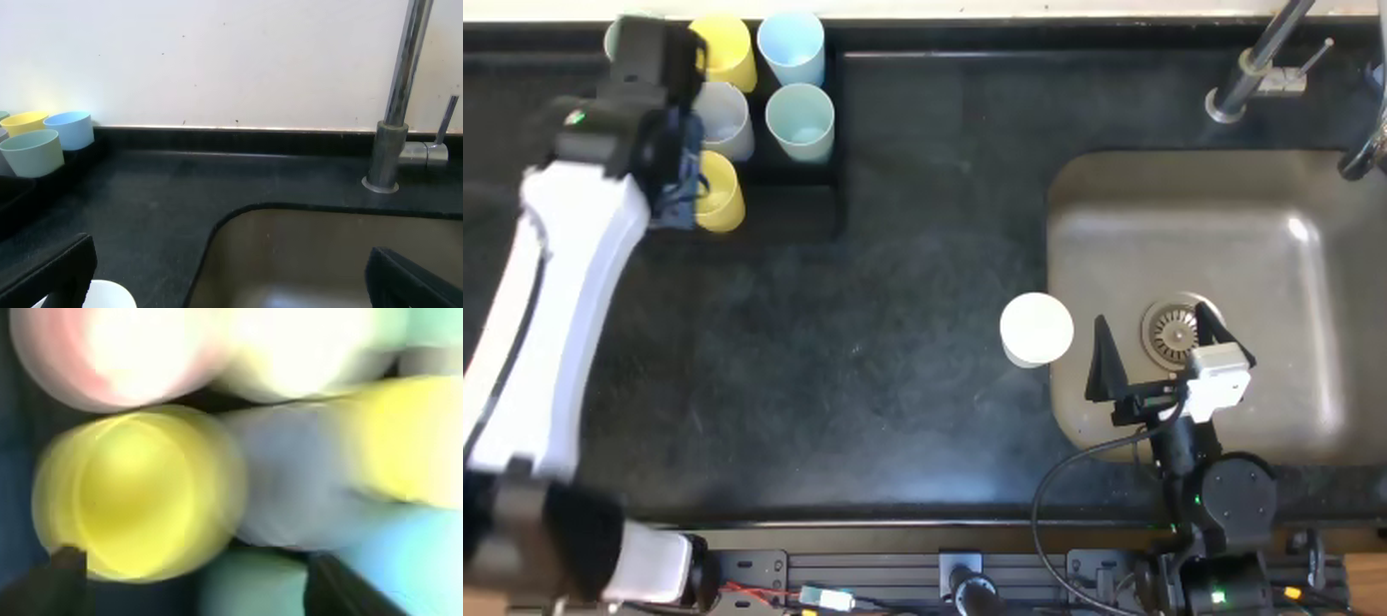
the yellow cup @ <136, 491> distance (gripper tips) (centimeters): 11.3
